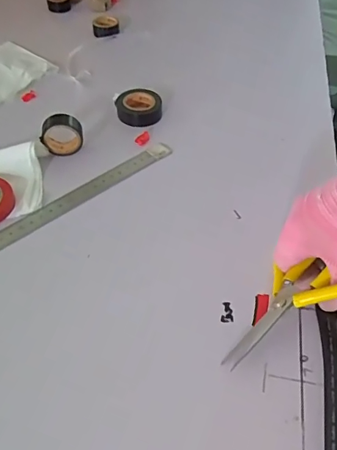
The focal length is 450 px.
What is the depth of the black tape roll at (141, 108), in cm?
52.2
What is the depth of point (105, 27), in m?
0.64
